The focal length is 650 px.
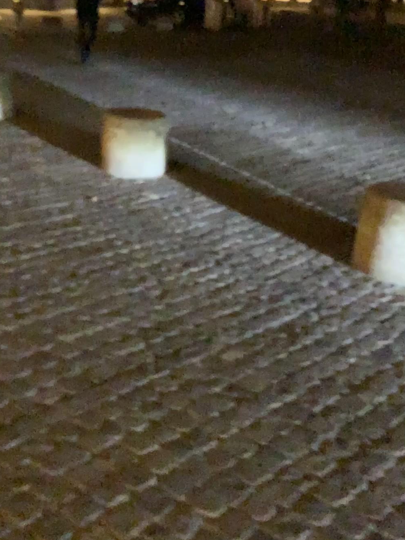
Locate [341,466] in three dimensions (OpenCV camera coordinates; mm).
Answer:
(427, 602, 2009)

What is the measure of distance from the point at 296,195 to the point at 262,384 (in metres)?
2.50

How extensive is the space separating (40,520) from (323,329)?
61.4 inches

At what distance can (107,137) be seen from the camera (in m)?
4.83

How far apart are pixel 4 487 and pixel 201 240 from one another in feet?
7.23

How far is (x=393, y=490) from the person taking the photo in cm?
193

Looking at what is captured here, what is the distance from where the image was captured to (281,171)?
503 cm

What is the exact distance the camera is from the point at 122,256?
11.3 feet

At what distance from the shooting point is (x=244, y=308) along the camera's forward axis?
299cm

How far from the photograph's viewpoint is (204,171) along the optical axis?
4946 mm

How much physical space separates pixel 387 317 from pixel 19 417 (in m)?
1.76

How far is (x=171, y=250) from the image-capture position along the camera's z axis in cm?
360

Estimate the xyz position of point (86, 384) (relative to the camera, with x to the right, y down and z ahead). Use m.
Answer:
(-0.41, 0.40, 2.30)

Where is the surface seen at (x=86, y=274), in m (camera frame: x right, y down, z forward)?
(-0.57, 0.02, 3.18)

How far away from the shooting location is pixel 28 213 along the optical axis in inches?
154

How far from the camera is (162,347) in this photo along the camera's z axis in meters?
2.59

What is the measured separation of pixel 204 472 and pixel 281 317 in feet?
3.71
